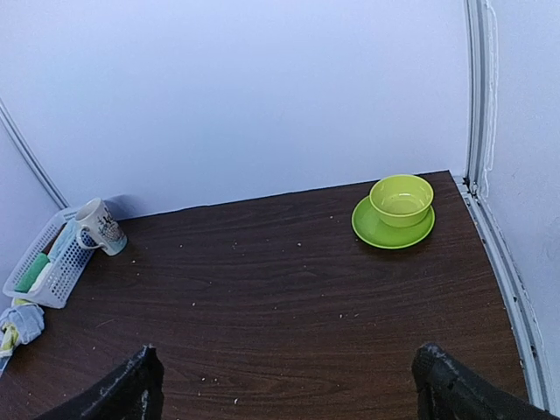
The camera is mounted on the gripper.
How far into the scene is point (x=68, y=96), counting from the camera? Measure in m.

Around 0.573 m

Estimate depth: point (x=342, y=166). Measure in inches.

Around 24.3 in

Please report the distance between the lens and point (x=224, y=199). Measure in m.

Around 0.719 m

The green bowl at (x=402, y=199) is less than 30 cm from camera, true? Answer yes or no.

No

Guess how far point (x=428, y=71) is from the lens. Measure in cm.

Around 45.3 cm

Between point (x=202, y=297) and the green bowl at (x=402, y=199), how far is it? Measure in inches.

Around 16.2 in

